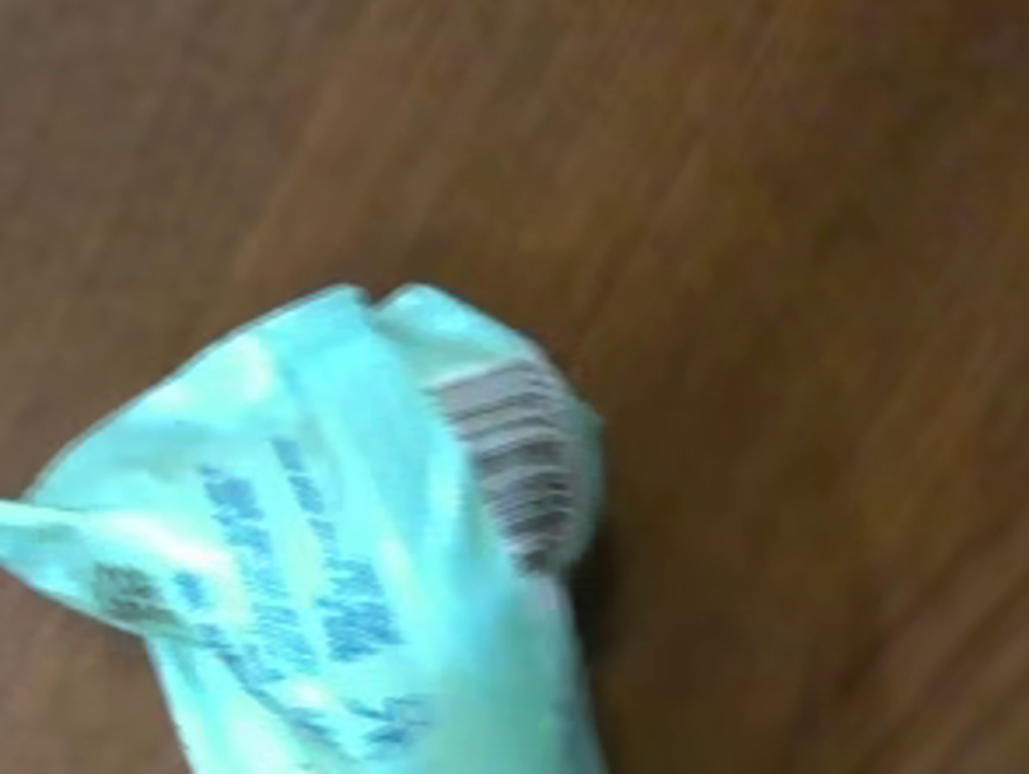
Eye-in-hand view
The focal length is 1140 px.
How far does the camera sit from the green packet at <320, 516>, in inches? Roughly 4.5 inches.
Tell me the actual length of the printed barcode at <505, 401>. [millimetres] It comes to about 21 millimetres.
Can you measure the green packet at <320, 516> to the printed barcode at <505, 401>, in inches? It comes to 1.0 inches.
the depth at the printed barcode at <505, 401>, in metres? Approximately 0.124 metres.
